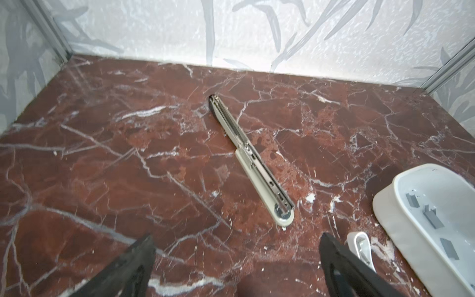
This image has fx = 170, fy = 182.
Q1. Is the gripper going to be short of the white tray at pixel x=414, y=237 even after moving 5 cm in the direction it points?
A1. Yes.

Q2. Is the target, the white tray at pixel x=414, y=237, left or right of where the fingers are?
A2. Right.

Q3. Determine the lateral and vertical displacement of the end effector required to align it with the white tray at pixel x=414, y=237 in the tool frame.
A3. Right 25.8 cm and down 12.8 cm.

